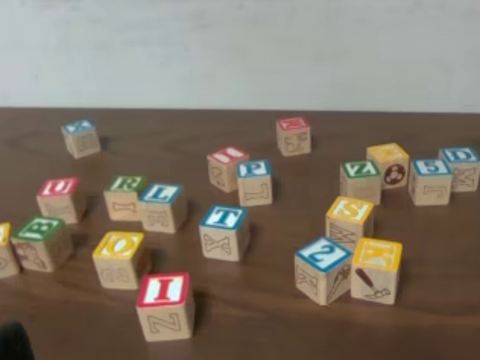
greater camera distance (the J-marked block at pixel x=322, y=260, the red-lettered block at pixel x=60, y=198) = the red-lettered block
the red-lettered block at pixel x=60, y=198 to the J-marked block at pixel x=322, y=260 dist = 0.235 m
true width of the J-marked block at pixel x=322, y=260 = 0.036 m
